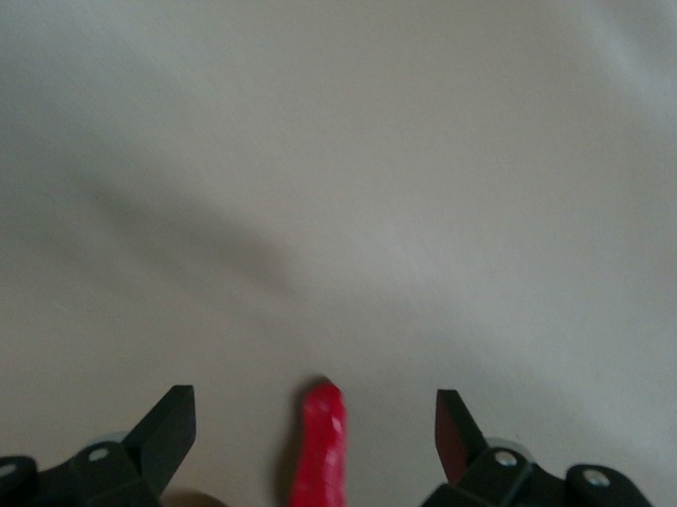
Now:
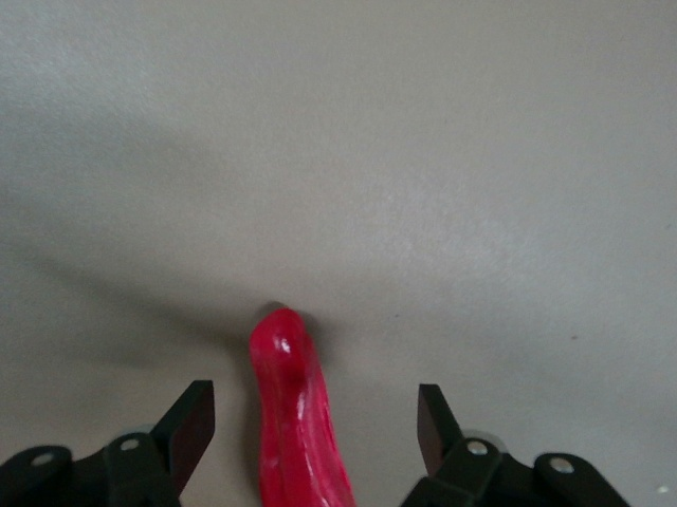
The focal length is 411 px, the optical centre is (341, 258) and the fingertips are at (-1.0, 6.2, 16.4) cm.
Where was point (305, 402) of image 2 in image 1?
[332, 450]
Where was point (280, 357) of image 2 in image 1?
[323, 416]
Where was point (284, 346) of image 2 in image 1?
[326, 409]
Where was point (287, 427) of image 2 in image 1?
[317, 465]
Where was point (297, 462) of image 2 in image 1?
[320, 490]
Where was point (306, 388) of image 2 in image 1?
[335, 440]
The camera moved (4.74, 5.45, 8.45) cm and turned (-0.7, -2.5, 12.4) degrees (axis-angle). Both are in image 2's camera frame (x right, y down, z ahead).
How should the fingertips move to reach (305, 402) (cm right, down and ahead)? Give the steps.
Match in image 1: (332, 450)
Lens distortion: small
Without the rotation = (332, 450) rotated by (0.7, 2.5, -12.4) degrees = (391, 440)
Disparity in x = 391 - 305 = 86 px
Pixels from centre = 391 - 341 = 50 px
Depth = (focal length * move right - pixels from centre * move ahead) / disparity = (411 * 4.74 - 50 * 8.45) / 86 = (1948.14 - 422.5) / 86 = 1525.64 / 86 = 17.7 cm
Right of the camera = (x - centre x) * depth / focal length = (305 - 341) * 17.7 / 411 = -1.6 cm
Down from the camera = (y - centre y) * depth / focal length = (402 - 258) * 17.7 / 411 = 6.2 cm
Offset = (right, down, depth) - fingertips = (-1.6, 6.2, 17.7) - (-1.0, 6.2, 16.4) = (-0.6, 0.0, 1.3) cm
If I closed now, would that point be between the fingertips? maybe
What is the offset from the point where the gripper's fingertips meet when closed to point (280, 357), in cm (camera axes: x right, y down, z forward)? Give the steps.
Match in image 1: (323, 416)
Lens distortion: small
Without the rotation = (323, 416) rotated by (0.7, 2.5, -12.4) degrees = (375, 409)
Disparity in x = 375 - 280 = 95 px
Pixels from centre = 375 - 341 = 34 px
Depth = (focal length * move right - pixels from centre * move ahead) / disparity = (411 * 4.74 - 34 * 8.45) / 95 = (1948.14 - 287.3) / 95 = 1660.84 / 95 = 17.5 cm
Right of the camera = (x - centre x) * depth / focal length = (280 - 341) * 17.5 / 411 = -2.6 cm
Down from the camera = (y - centre y) * depth / focal length = (357 - 258) * 17.5 / 411 = 4.2 cm
Offset = (right, down, depth) - fingertips = (-2.6, 4.2, 17.5) - (-1.0, 6.2, 16.4) = (-1.6, -2.0, 1.1) cm
If I closed now, would that point be between the fingertips? no
